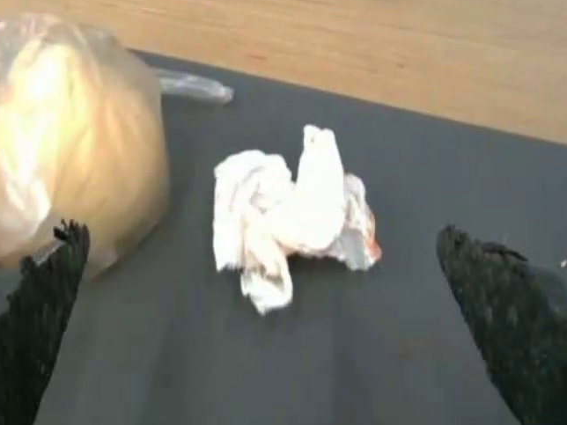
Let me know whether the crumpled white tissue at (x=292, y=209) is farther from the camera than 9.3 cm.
Yes.
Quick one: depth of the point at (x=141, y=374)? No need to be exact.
I'd estimate 14 cm.
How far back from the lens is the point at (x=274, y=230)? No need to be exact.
Approximately 16 cm.
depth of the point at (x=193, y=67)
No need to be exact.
27 cm.
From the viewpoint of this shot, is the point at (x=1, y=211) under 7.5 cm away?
No.
